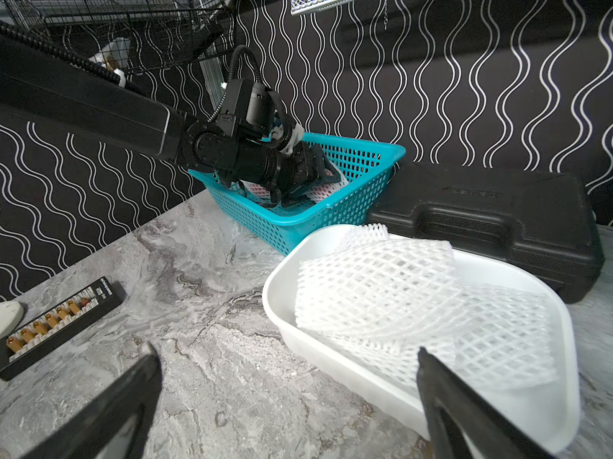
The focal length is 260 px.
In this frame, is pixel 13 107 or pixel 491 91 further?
pixel 491 91

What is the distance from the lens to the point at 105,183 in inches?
21.45

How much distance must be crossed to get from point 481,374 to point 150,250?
1.699ft

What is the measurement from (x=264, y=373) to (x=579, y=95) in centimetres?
51.1

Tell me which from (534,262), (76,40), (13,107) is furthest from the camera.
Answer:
(76,40)

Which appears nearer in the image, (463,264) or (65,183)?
(463,264)

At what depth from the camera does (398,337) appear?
21.9 cm

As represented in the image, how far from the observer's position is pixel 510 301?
0.23 meters

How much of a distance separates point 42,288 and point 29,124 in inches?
10.86

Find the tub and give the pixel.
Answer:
(333, 373)

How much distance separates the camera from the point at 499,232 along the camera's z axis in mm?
321

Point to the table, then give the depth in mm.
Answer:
(214, 278), 396 mm

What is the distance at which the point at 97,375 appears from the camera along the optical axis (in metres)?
0.29

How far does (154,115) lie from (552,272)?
44.3cm

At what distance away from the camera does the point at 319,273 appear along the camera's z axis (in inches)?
10.36

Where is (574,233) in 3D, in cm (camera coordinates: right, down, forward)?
(27.0, 0.4, 27.7)

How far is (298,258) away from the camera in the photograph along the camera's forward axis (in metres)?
0.31

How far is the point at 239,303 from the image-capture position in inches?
13.75

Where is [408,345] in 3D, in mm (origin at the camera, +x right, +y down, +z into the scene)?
(81, 87, 215)
